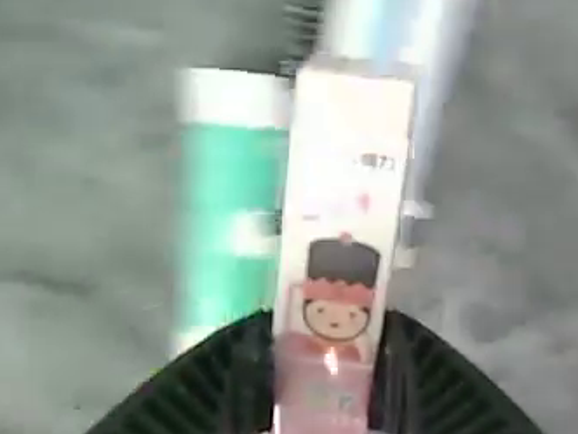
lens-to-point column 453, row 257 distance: 20cm
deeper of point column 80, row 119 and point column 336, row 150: point column 80, row 119
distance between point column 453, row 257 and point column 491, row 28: 6cm
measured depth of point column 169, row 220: 20cm
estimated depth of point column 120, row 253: 20cm
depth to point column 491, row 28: 19cm
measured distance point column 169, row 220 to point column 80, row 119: 3cm
